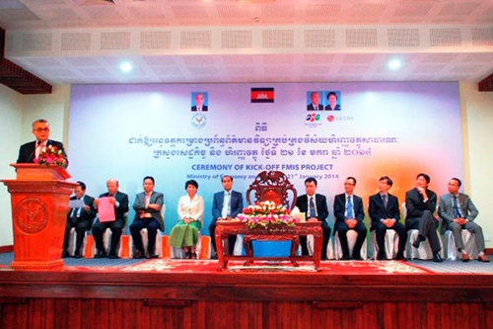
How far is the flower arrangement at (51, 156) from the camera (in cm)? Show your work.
Edge pixels: (35, 159), (67, 166)
True size ≈ 26.5 cm
Apparent size = √((67 − 35)² + (166 − 159)²) = 33 px
Focal length ≈ 450 px
Distance = focal length × true size ÷ apparent size = 450 × 26.5 ÷ 33 = 361.4 cm
